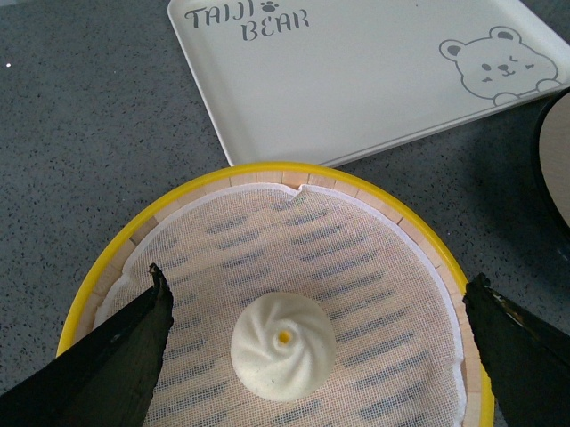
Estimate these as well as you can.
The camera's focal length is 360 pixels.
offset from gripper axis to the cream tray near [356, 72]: Right by 2.5 inches; up by 0.7 inches
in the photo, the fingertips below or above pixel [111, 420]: Above
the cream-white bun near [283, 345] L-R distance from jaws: Left by 0.4 inches
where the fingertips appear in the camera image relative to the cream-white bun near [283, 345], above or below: Above
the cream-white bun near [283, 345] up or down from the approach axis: Down
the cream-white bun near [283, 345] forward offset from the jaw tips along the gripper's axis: 1.7 inches
